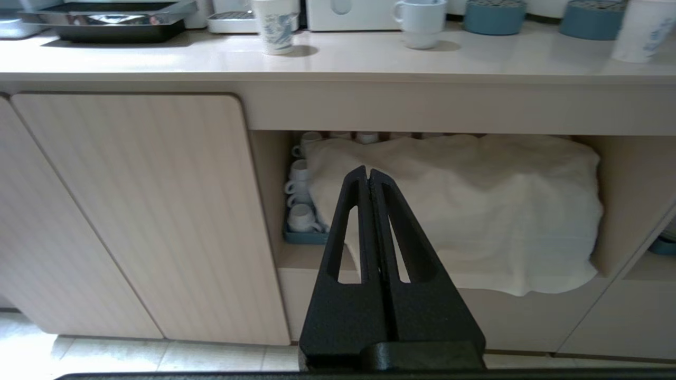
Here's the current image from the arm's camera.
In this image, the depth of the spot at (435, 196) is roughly 81.0 cm.
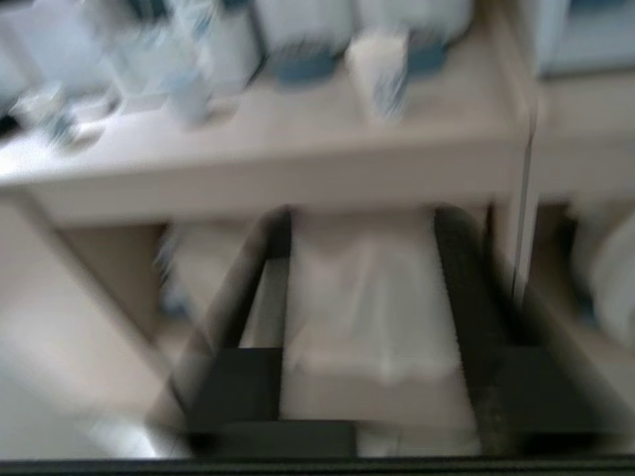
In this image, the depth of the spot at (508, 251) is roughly 62.9 cm.
